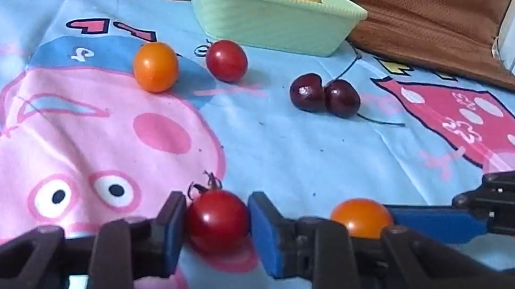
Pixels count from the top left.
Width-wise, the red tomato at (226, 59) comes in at 1 inch.
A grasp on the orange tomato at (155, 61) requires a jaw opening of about 1 inch.
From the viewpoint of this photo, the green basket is 13 inches away.
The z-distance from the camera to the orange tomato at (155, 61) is 9 inches.
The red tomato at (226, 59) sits 11 inches from the camera.
